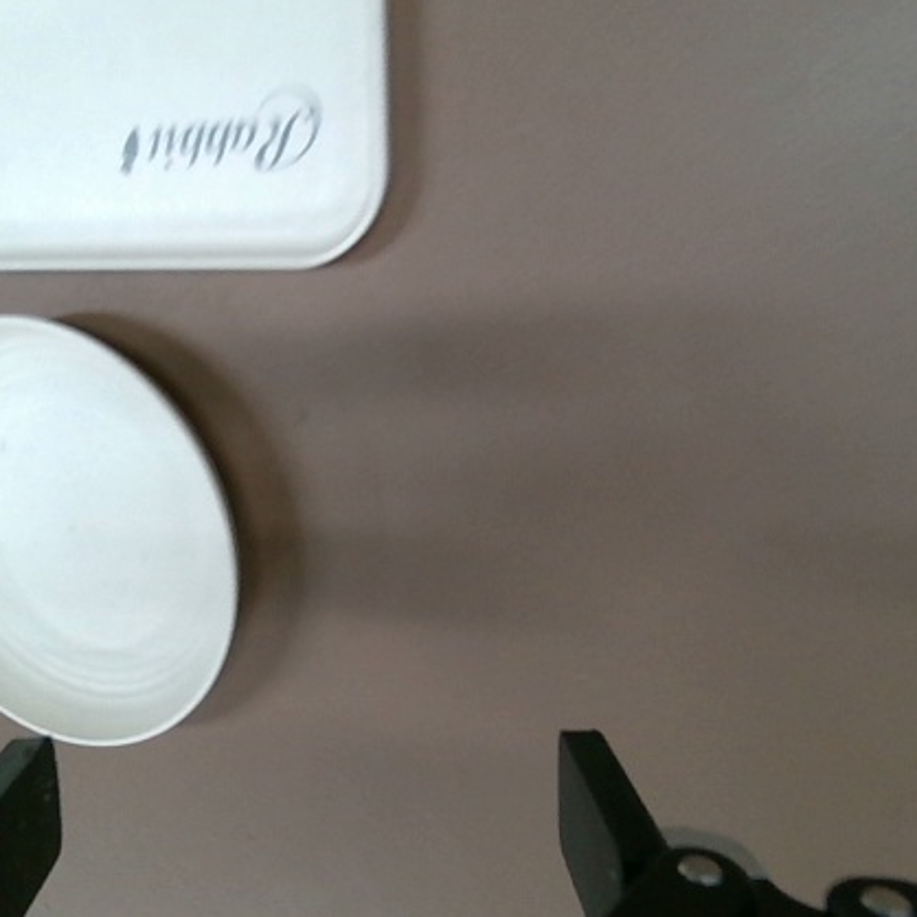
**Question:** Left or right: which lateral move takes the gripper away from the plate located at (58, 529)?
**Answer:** right

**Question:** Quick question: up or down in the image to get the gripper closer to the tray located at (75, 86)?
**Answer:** up

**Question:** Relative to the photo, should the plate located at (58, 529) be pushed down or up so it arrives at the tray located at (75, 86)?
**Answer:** up

